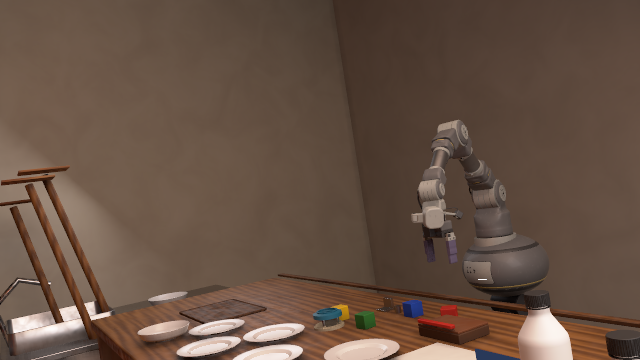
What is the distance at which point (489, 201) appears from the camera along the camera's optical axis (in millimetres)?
2270

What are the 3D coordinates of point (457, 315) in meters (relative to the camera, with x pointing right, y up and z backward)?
(0.446, -0.439, -1.862)

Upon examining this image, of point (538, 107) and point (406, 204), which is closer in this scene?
point (538, 107)

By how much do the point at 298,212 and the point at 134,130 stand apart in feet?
5.10

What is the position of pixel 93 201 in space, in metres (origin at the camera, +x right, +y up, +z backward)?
(-1.681, -0.160, -4.264)

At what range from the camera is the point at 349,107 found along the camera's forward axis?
5.44 meters

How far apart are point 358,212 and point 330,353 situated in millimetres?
3750

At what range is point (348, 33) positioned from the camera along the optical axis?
5303 mm

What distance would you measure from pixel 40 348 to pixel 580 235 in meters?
3.14

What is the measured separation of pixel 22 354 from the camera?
3.01 metres

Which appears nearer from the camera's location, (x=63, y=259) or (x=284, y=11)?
(x=63, y=259)

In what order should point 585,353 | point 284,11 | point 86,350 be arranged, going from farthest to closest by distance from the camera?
point 284,11
point 86,350
point 585,353

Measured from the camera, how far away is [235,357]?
1781 mm

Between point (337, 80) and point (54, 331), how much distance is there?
331.2 cm

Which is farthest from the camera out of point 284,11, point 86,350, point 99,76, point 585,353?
point 284,11

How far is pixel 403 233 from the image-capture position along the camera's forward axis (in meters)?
4.97

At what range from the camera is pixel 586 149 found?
336.2 cm

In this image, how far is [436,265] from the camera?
4646 millimetres

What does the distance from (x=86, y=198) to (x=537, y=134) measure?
318.9 centimetres

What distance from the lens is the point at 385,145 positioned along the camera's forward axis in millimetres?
5032

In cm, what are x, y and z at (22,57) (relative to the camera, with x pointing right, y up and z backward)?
(-212.8, 87.6, -411.1)

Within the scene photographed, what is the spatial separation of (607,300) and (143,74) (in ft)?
11.90

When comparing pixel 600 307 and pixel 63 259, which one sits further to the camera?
pixel 600 307
